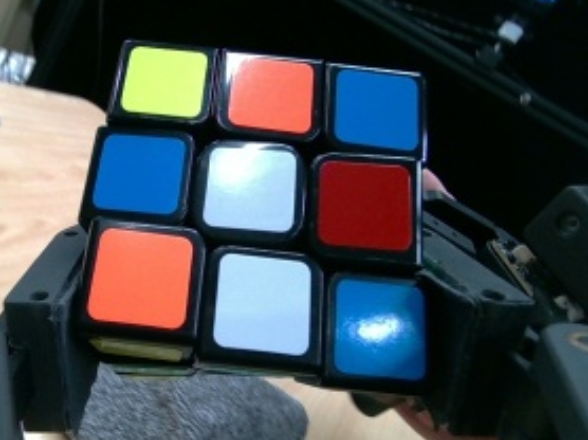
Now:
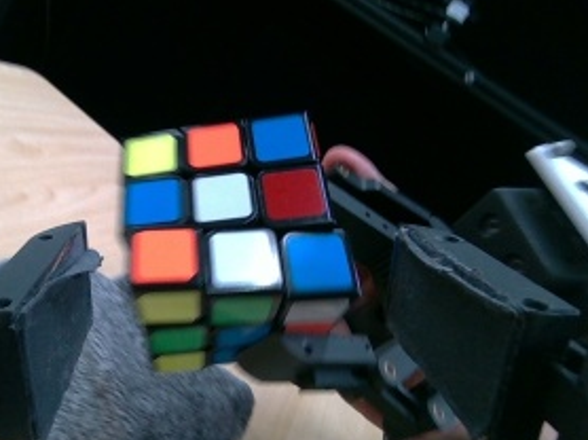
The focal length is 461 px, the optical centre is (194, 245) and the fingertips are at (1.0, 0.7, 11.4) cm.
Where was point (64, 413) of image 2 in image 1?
[129, 422]
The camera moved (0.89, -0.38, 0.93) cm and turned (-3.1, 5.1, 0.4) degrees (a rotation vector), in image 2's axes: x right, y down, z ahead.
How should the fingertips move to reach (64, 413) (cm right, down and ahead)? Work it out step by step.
Same point in image 1: (129, 422)
Lens distortion: small
With the camera's turn undone = (129, 422) rotated by (3.1, -5.1, -0.4) degrees = (89, 397)
Shift in x = 89 - 64 = 25 px
Pixels from centre = 89 - 194 = -105 px
Depth = (focal length · move right - pixels from centre · move ahead) / shift = (461 · 0.89 - (-105) · 0.93) / 25 = (410.29 - (-97.65)) / 25 = 507.94 / 25 = 20.3 cm
Right of the camera = (x - centre x) · depth / focal length = (64 - 194) · 20.3 / 461 = -5.7 cm
Down from the camera = (y - centre y) · depth / focal length = (413 - 245) · 20.3 / 461 = 7.4 cm
Offset = (right, down, depth) - fingertips = (-5.7, 7.4, 20.3) - (1.0, 0.7, 11.4) = (-6.7, 6.7, 8.9) cm
Between the fingers? no
